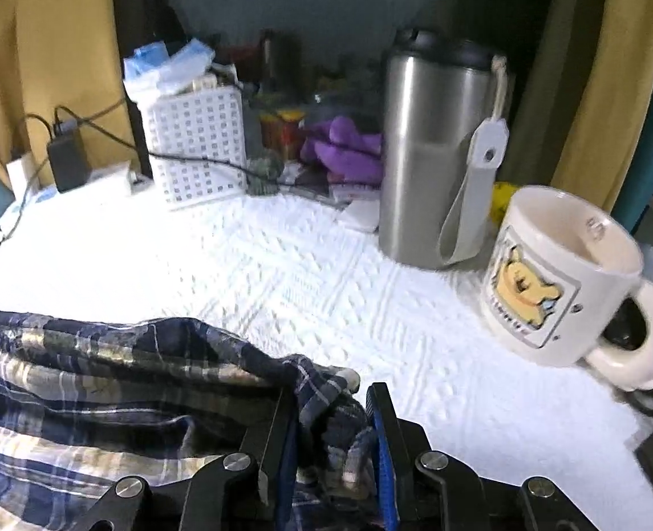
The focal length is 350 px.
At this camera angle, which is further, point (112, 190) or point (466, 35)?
point (466, 35)

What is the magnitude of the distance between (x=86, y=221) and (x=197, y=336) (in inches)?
12.10

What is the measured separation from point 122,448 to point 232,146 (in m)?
0.271

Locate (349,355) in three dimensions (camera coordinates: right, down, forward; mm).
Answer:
(13, 50, 192)

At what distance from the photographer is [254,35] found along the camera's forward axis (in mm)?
351

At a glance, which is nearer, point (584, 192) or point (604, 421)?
point (604, 421)

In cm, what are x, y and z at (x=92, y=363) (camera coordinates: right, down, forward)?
(-9.5, 3.7, 11.4)

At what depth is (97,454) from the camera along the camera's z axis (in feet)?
0.382

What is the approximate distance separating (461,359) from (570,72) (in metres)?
0.482

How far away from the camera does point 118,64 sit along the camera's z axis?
0.289 metres

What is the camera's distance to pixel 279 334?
204mm

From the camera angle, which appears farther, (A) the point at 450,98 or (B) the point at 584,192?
(B) the point at 584,192

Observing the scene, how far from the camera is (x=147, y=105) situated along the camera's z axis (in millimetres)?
257

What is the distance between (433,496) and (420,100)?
193 mm

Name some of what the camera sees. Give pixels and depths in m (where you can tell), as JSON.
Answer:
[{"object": "steel tumbler", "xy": [434, 159], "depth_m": 0.200}, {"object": "pants", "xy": [23, 400]}, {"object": "white basket", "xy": [198, 142], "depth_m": 0.294}, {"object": "cartoon mug", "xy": [559, 280], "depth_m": 0.152}]

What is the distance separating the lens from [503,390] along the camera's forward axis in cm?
17.0

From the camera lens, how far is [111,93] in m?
0.307

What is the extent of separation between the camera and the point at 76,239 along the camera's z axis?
0.289m
